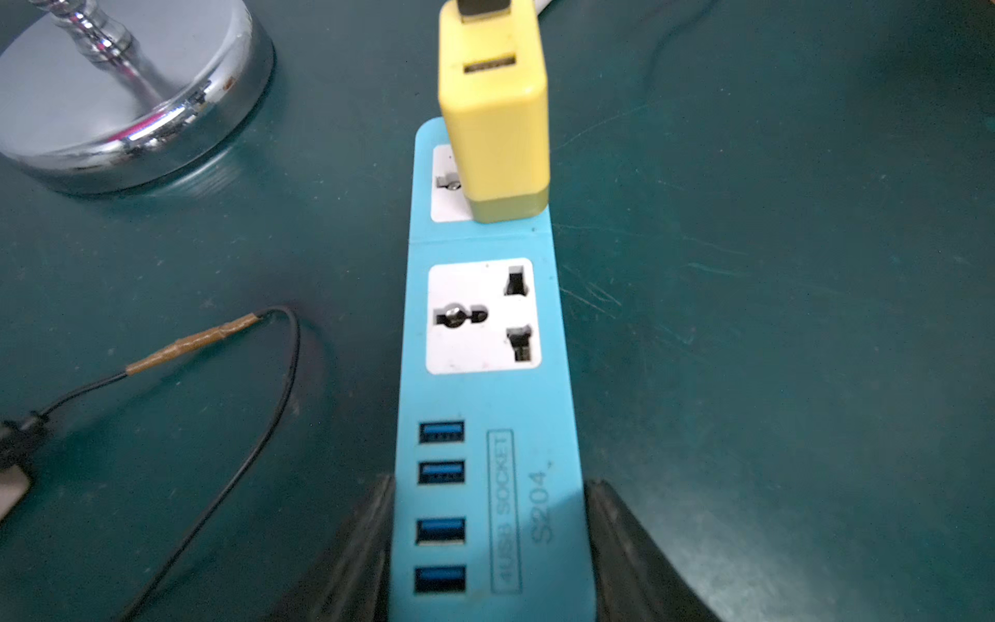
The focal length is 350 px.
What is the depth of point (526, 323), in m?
0.095
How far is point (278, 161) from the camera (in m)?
0.175
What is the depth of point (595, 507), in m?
0.084
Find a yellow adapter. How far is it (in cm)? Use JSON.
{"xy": [493, 140], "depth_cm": 8.3}
